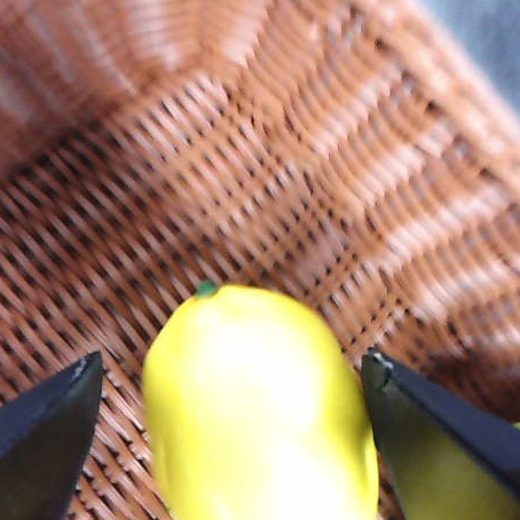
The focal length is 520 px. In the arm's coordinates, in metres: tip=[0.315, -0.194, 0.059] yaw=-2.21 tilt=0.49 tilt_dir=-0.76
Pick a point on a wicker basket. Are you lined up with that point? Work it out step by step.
Wicker basket: at (340, 181)
Spot straight below the gripper: (234, 366)
Offset right in the image: about 0.037 m
Offset up in the image: about 0.057 m
Image right, in the arm's axes = (cos(yaw), sin(yaw)) = (cos(-2.21), sin(-2.21)) = (-0.597, -0.803)
Image up, in the arm's axes = (-sin(yaw), cos(yaw)) = (0.803, -0.597)
Move = offset right * image right + offset up * image up = 0.037 * (-0.597, -0.803) + 0.057 * (0.803, -0.597) = (0.024, -0.064) m
Target = tip + move = (0.315, -0.194) + (0.024, -0.064) = (0.339, -0.258) m
Distance to move = sqrt(0.024^2 + (-0.064)^2) = 0.068 m
Lined up (within 0.02 m)? 0.068 >= 0.02, so no
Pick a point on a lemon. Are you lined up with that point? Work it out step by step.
Lemon: at (254, 433)
Spot straight below the gripper: (234, 366)
Offset right in the image: about 0.003 m
Offset up in the image: about -0.013 m
Image right, in the arm's axes = (cos(yaw), sin(yaw)) = (cos(-2.21), sin(-2.21)) = (-0.597, -0.803)
Image up, in the arm's axes = (-sin(yaw), cos(yaw)) = (0.803, -0.597)
Move = offset right * image right + offset up * image up = 0.003 * (-0.597, -0.803) + (-0.013) * (0.803, -0.597) = (-0.012, 0.005) m
Target = tip + move = (0.315, -0.194) + (-0.012, 0.005) = (0.303, -0.189) m
Distance to move = sqrt((-0.012)^2 + 0.005^2) = 0.013 m
Lined up (within 0.02 m)? 0.013 < 0.02, so yes
